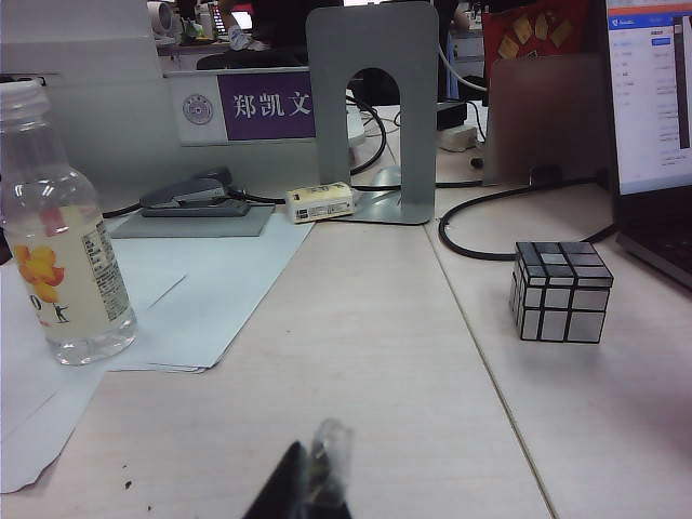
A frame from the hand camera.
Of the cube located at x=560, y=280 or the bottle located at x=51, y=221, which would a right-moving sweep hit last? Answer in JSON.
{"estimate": "the cube"}
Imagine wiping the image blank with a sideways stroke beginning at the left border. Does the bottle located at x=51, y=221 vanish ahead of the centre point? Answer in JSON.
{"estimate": "yes"}
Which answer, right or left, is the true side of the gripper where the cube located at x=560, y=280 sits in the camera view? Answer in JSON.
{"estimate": "right"}
